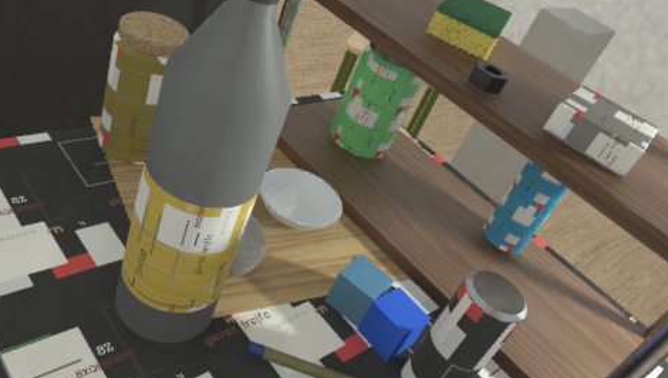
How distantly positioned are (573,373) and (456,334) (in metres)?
0.205

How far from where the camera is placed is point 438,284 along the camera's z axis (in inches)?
25.90

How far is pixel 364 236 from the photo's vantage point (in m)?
0.705

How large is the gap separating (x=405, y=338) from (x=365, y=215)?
0.183 metres

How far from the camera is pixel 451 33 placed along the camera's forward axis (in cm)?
66.2

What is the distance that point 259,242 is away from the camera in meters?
0.556

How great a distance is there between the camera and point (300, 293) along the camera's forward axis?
598mm

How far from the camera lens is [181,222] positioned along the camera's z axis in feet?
1.368

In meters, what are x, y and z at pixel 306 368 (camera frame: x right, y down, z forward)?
(-0.024, 0.155, 0.521)

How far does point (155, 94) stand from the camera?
0.599m

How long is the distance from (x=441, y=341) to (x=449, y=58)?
292 millimetres

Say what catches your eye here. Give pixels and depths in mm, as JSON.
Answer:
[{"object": "pen", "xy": [321, 373], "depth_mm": 522}, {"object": "can", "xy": [462, 338], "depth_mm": 493}, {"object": "sponge", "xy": [469, 23], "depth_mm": 650}]

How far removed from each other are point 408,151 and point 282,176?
0.233 meters

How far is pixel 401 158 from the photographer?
84.1 cm

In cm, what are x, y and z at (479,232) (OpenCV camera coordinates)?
(18.1, 5.4, 76.7)
